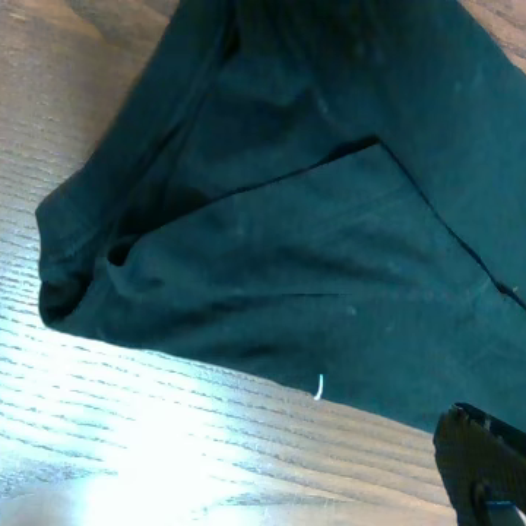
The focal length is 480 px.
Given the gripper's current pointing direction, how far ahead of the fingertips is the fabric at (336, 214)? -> About 12.6 centimetres along the axis.
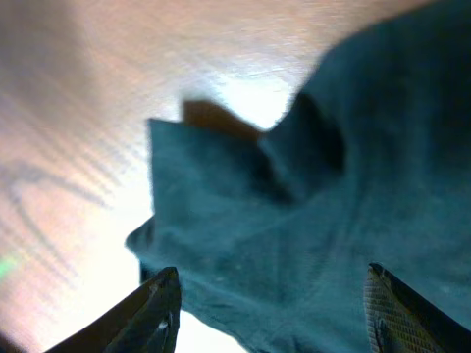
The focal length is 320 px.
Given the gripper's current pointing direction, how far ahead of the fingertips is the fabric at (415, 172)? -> About 5.7 centimetres along the axis.
